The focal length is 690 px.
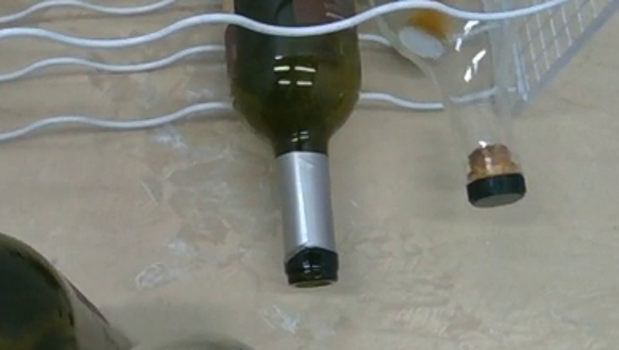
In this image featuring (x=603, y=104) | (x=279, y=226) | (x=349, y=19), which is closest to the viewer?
(x=349, y=19)

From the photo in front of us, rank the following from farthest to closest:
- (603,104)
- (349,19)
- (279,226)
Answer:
1. (603,104)
2. (279,226)
3. (349,19)

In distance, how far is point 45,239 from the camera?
396mm

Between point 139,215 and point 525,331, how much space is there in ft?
0.774

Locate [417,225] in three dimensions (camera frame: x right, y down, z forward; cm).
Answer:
(6.3, 3.1, 43.0)

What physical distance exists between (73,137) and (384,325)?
8.67 inches

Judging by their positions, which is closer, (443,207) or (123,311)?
(123,311)

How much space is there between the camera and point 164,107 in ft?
1.424

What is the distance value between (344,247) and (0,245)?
245mm

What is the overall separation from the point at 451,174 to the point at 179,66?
0.597 ft

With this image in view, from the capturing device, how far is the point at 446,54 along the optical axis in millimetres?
453

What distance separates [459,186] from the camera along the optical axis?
442 millimetres

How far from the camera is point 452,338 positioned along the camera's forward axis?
1.343ft

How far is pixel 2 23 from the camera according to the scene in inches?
17.24

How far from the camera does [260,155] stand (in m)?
0.431

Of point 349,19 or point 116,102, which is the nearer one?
point 349,19

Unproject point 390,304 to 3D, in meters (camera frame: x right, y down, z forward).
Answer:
(0.046, 0.076, 0.411)

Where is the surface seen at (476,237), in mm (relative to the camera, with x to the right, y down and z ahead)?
(97, 39, 432)

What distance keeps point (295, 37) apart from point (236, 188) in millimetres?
99

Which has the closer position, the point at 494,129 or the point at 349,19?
the point at 349,19

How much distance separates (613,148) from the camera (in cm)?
46.3

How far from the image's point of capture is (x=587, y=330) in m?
0.422

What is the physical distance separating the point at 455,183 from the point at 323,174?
102mm
